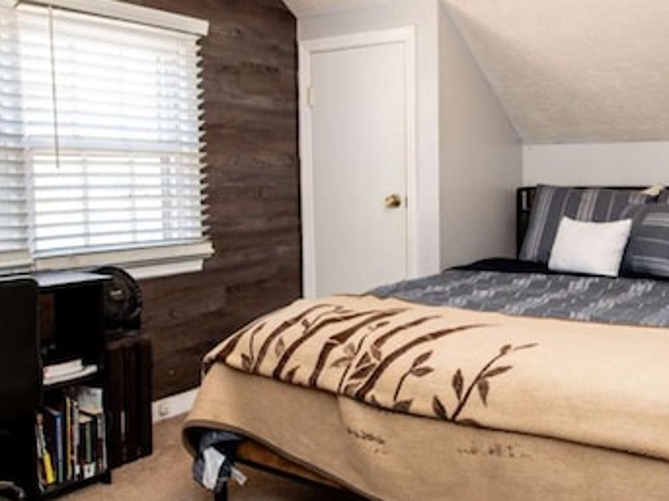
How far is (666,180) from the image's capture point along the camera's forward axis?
3.65m

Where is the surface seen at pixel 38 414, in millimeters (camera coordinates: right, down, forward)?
(-1005, 562, 2709)

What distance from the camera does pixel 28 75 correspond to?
3027 millimetres

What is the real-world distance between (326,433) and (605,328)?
0.86 m

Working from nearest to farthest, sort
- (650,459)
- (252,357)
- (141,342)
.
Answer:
1. (650,459)
2. (252,357)
3. (141,342)

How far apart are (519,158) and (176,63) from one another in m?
1.98

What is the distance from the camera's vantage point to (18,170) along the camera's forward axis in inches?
119

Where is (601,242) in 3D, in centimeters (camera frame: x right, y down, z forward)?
(119, -3, 311)

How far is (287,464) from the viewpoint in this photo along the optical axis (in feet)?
7.39

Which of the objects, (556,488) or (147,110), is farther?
(147,110)

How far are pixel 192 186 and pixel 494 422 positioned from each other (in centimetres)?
229

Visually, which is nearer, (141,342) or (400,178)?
(141,342)

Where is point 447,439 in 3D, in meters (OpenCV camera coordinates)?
(0.28, 0.46, 1.77)

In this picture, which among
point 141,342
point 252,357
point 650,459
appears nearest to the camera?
point 650,459

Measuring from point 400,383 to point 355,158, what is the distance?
213 centimetres

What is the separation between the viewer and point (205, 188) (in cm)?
363

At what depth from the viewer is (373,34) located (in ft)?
12.1

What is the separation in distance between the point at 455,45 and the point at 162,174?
155cm

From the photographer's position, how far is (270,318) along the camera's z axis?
2.38 meters

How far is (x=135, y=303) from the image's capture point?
10.2 ft

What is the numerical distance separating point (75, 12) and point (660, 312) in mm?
2572

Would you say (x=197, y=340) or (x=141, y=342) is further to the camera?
(x=197, y=340)

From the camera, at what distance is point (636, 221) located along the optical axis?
321 centimetres
